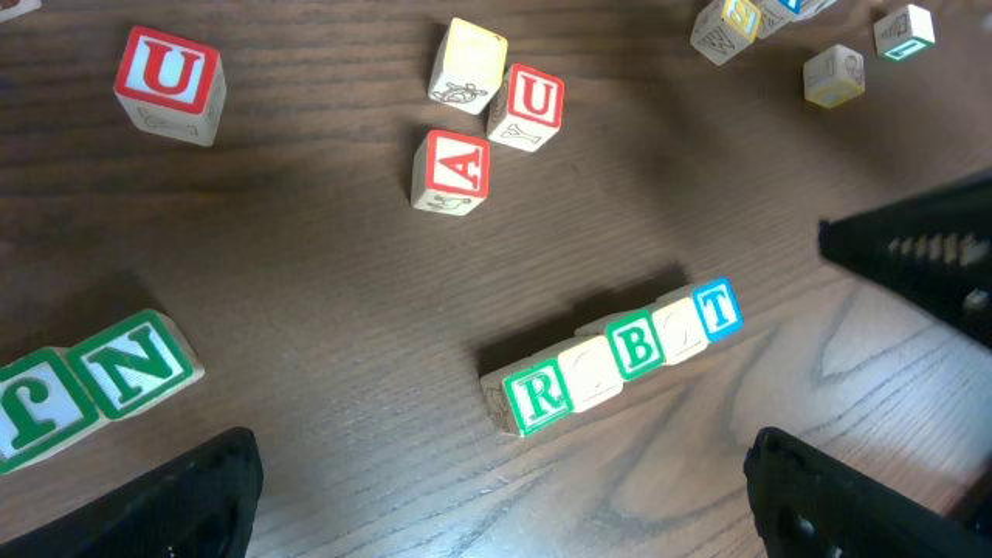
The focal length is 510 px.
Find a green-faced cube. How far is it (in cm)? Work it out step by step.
Location: (132, 363)
Endpoints: (112, 327), (157, 402)
Span in the image = √((157 − 112)² + (402 − 327)²) = 87 px
Real span ≈ 3.0 cm
Distance = focal length × real span ÷ span in the image = 510 × 3.0 ÷ 87 = 17.6 cm
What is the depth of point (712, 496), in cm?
29.6
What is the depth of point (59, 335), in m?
0.192
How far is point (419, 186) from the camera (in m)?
0.238
